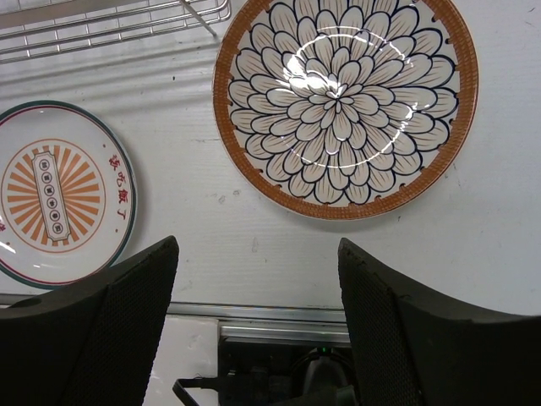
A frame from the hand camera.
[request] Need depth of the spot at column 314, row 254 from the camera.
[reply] In this image, the depth of the spot at column 314, row 254 is roughly 12.0 inches.
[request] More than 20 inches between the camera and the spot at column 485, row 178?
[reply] no
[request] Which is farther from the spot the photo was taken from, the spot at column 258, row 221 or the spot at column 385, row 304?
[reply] Of the spot at column 258, row 221 and the spot at column 385, row 304, the more distant from the viewpoint is the spot at column 258, row 221.
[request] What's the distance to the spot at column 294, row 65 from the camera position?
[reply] The depth at the spot at column 294, row 65 is 11.4 inches.
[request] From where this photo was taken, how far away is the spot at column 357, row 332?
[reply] From where the picture was taken, the spot at column 357, row 332 is about 4.5 inches away.
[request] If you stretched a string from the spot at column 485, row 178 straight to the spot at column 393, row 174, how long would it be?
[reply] The actual distance between the spot at column 485, row 178 and the spot at column 393, row 174 is close to 3.2 inches.
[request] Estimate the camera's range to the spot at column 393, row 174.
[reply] In this image, the depth of the spot at column 393, row 174 is roughly 11.0 inches.
